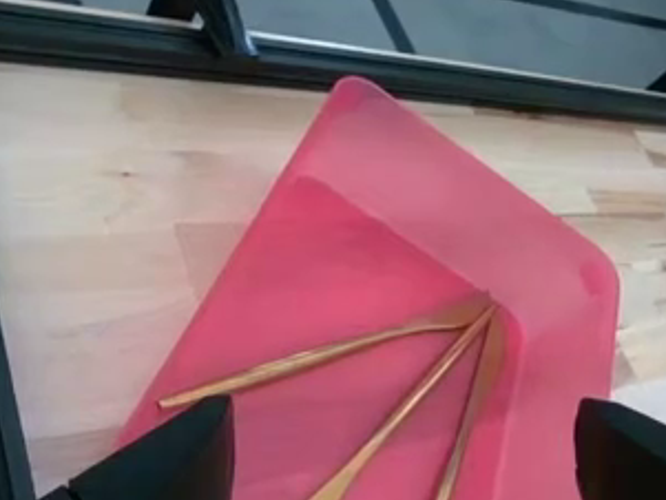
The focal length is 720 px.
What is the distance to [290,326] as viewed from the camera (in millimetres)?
336

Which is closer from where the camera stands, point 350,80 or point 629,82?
point 350,80

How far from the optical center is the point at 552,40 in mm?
2339

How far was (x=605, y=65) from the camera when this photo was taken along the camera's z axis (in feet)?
7.990

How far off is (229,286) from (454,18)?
1.942 m

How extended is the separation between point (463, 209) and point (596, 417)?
297 mm

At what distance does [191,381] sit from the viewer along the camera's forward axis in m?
0.295

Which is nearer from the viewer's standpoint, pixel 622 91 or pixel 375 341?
pixel 375 341

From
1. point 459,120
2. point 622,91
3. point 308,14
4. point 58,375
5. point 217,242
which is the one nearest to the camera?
point 58,375

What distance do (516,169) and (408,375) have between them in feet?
0.706

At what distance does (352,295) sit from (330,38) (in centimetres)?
149.9

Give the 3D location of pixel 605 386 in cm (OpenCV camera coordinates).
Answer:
(12.6, 6.3, 32.6)

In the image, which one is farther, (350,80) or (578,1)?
(578,1)

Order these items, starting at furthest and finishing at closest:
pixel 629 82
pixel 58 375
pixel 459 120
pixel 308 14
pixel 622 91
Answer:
pixel 629 82, pixel 308 14, pixel 622 91, pixel 459 120, pixel 58 375

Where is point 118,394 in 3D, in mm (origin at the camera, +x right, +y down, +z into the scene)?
(-85, 58, 281)

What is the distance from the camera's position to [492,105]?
532 mm

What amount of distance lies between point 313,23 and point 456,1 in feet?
1.974

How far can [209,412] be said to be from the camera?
0.318ft

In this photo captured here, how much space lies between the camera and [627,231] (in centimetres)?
53.9

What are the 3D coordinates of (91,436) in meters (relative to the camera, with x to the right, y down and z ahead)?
(-0.091, 0.071, 0.267)

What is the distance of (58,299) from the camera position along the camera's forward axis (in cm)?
29.0

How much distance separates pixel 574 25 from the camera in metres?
2.471

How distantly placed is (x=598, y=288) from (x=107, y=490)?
34.7 centimetres
